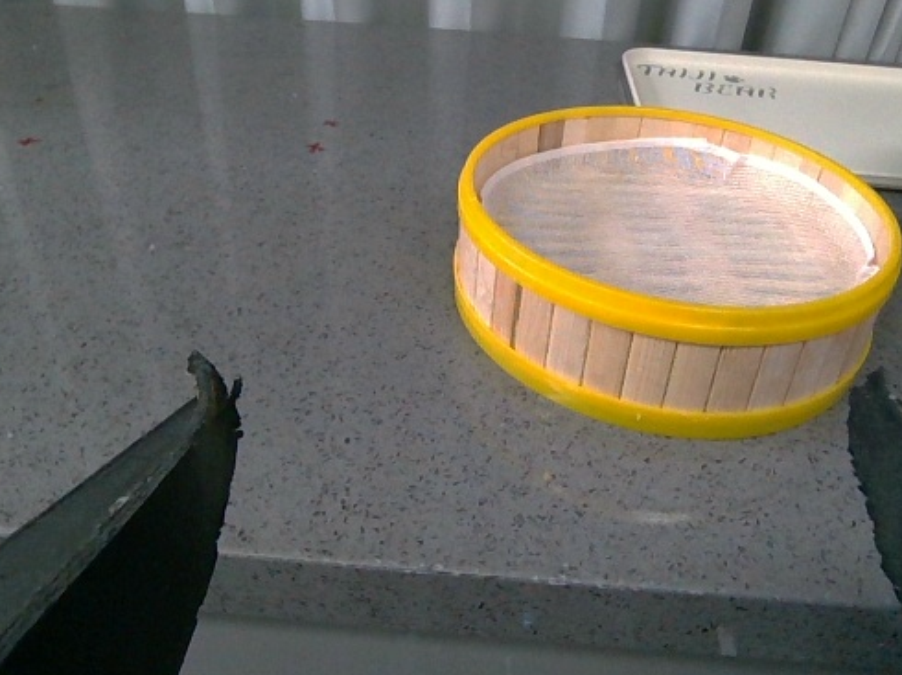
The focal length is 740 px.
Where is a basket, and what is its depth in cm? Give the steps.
Location: (742, 365)
Endpoints: (460, 230), (877, 313)
Span in the image = sqrt((877 - 460)**2 + (313 - 230)**2) = 425 px
Actual span ~ 18.4 cm
Distance from the camera = focal length * actual span / span in the image = 740 * 18.4 / 425 = 32.0 cm
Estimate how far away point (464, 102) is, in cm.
64.1
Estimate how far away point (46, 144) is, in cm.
53.0
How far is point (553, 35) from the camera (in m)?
0.826
